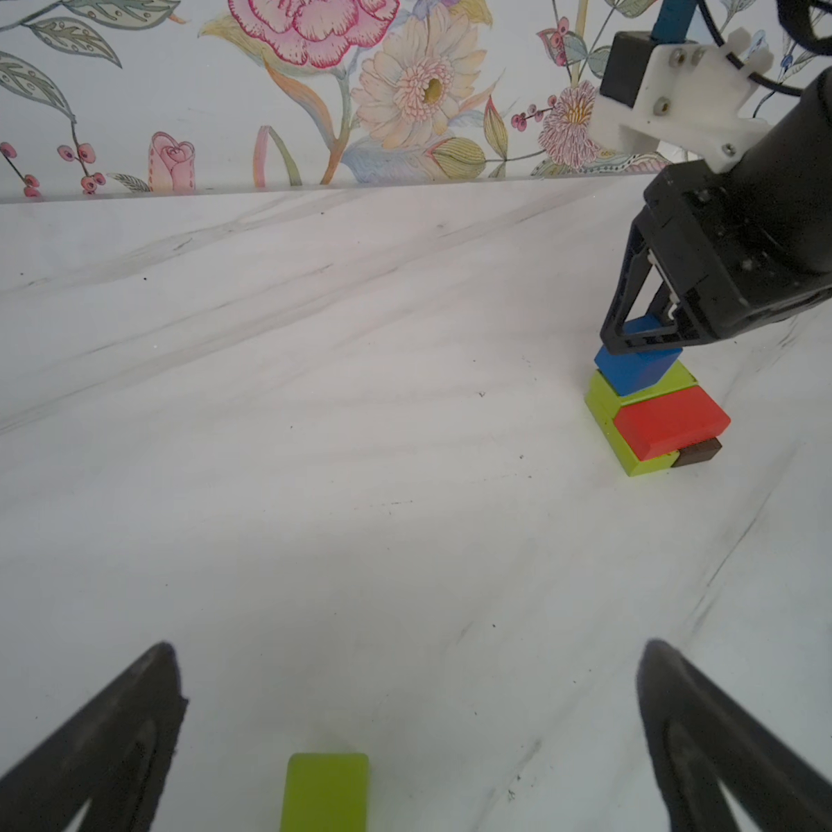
Operator: If the yellow-green block at pixel (326,792) is to end up where the red block at pixel (671,425) is now, must it go left or right in the camera view?
A. left
B. right
Robot: B. right
Operator: If the yellow-green block at pixel (326,792) were pushed sideways until it fit snugly against the red block at pixel (671,425), which way would it travel in the photo, left or right?
A. right
B. left
Robot: A. right
Operator: In a depth map coloured red for near and blue for far, would the yellow-green block at pixel (326,792) be bluer than the red block at pixel (671,425)?
A. yes
B. no
Robot: B. no
